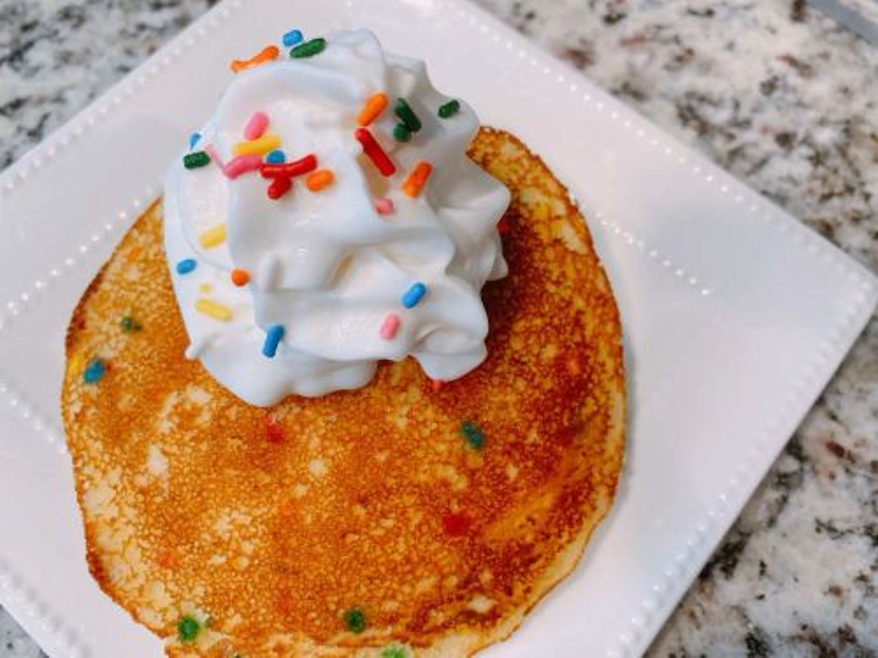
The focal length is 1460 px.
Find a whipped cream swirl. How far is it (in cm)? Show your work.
Position in the image: (334, 230)
Opposite edges: (264, 402), (404, 58)
Span in pixels = sqrt((404 - 264)**2 + (402 - 58)**2) = 371 px
True span ~ 5.9 cm
Depth = focal length * true span / span in pixels = 1460 * 5.9 / 371 = 23.2 cm
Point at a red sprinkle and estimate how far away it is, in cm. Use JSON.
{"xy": [290, 167], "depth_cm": 22.4}
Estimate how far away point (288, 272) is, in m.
0.23
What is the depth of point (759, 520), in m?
0.27
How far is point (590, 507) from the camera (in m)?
0.26
